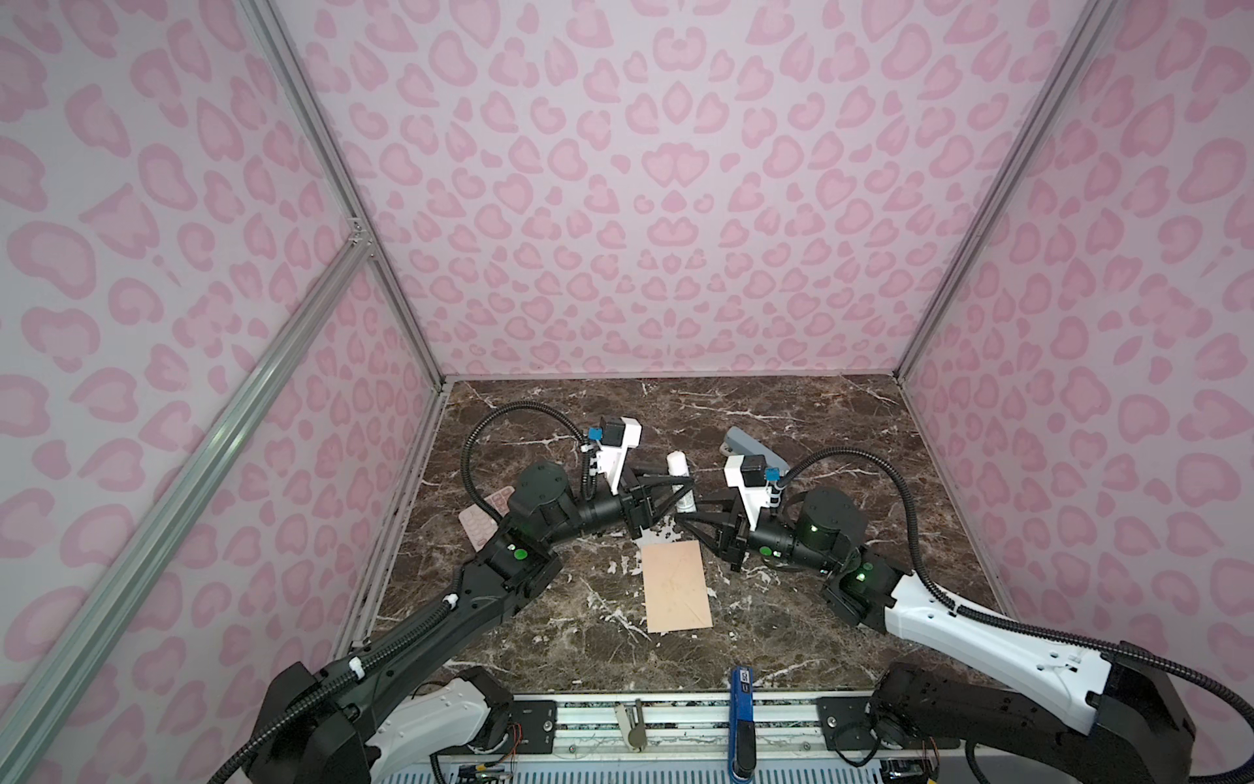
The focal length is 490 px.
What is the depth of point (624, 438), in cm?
59.4
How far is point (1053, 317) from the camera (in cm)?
82.3
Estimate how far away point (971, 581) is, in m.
0.894
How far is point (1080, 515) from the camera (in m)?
0.784
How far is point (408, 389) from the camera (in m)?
1.152
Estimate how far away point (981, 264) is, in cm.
98.7
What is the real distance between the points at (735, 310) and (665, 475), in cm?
60.6
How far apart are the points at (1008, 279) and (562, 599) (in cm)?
102.0
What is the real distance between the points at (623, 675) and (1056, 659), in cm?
57.7
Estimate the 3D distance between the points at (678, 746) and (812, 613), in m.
0.313
